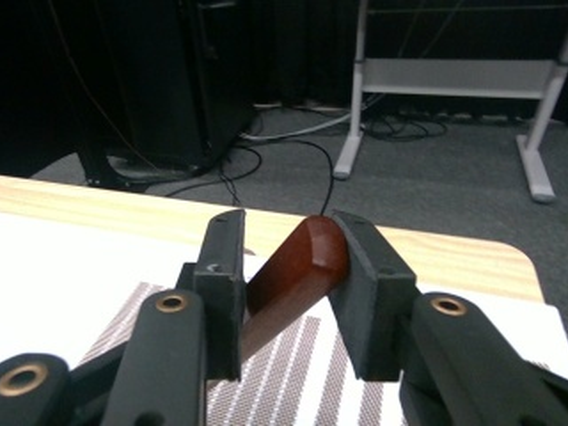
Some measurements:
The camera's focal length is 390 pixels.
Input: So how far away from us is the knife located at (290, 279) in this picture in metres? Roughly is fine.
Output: approximately 0.1 meters
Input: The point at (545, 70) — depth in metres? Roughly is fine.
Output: approximately 1.6 meters
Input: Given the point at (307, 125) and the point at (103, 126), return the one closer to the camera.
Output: the point at (103, 126)
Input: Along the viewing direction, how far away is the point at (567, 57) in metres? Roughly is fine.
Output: approximately 1.5 meters
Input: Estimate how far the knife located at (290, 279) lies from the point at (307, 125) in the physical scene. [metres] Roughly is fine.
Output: approximately 2.1 meters
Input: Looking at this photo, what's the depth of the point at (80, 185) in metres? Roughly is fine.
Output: approximately 1.5 meters
